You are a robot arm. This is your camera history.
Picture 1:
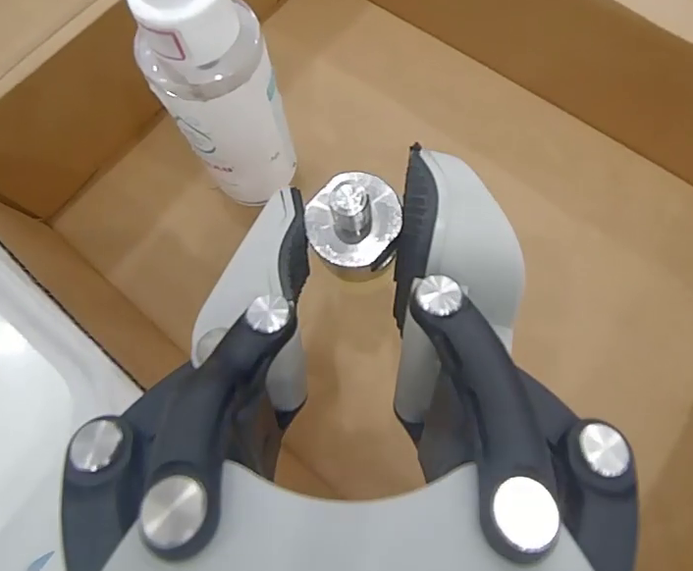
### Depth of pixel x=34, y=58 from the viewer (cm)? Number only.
16.9

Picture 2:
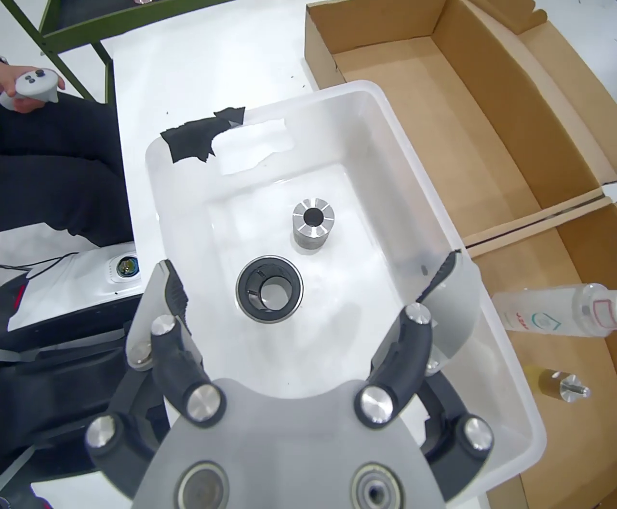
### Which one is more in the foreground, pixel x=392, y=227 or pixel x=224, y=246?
pixel x=392, y=227

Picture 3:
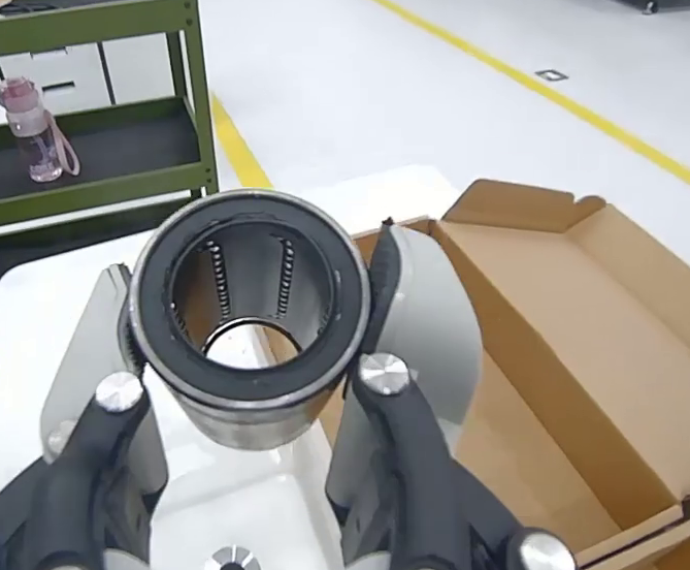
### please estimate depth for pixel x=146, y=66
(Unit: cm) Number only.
177.7

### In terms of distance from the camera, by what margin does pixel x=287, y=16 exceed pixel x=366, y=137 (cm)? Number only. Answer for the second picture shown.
13.0

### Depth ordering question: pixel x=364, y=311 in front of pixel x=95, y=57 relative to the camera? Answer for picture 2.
Yes

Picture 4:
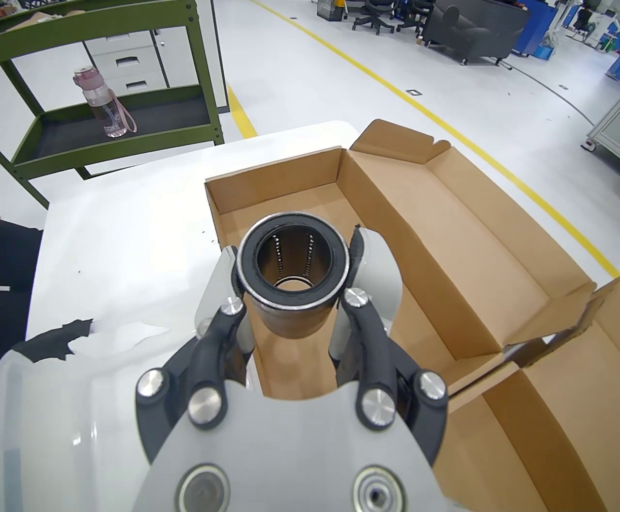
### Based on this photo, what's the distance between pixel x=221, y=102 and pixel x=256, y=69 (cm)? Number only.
71.7

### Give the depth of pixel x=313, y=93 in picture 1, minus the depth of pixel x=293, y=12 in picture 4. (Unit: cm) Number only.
-304.7

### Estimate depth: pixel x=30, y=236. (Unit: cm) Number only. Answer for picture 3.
117.5

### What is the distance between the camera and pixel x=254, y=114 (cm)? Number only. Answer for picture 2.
17.9

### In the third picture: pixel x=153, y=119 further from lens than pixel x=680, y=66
No

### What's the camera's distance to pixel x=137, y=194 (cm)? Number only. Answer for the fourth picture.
38.4

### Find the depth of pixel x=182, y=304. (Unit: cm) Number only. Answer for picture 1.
21.0

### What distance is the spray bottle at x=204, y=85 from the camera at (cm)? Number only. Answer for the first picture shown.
13.1

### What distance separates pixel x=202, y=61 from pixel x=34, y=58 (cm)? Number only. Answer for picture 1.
9.5

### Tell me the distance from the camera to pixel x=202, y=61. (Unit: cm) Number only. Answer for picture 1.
12.3

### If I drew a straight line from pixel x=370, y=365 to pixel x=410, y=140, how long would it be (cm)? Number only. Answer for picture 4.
40.5

